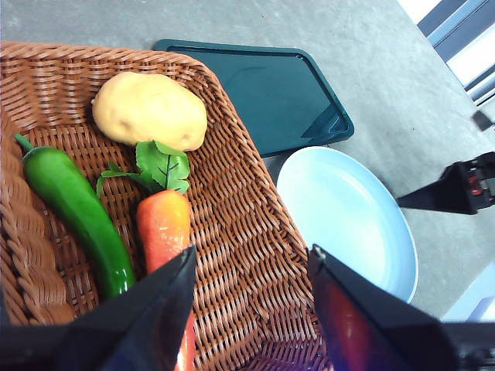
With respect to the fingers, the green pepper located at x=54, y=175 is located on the left.
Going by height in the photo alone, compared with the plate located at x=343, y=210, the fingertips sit lower.
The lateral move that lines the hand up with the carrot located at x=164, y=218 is 6.5 cm to the left.
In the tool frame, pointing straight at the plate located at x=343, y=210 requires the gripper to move down.
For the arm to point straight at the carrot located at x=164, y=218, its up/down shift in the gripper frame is 3.8 cm down.
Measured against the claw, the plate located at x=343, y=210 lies right.
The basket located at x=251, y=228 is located 17.9 cm from the end effector's fingertips.
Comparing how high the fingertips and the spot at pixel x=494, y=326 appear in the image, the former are higher.
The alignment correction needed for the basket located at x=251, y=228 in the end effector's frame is 0.2 cm to the left and 6.9 cm down.
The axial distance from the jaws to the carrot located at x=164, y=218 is 12.2 cm.
